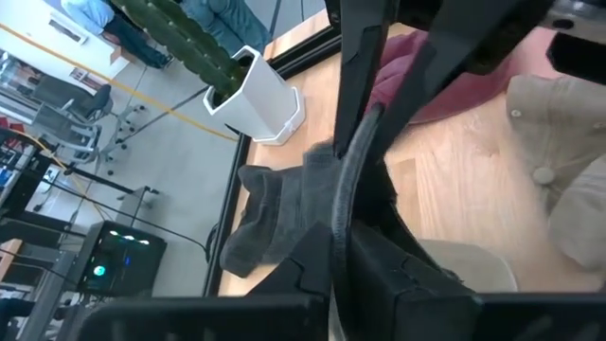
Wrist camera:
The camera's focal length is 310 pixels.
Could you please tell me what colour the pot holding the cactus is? White
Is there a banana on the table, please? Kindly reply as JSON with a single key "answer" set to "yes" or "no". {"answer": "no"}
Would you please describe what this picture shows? A black gripper holds a piece of dark fabric over a wooden table with other cloth items and a potted cactus, with office chairs, equipment and people in the background.
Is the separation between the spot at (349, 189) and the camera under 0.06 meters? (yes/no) no
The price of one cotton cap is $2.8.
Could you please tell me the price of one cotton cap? One cotton cap costs $2.8.
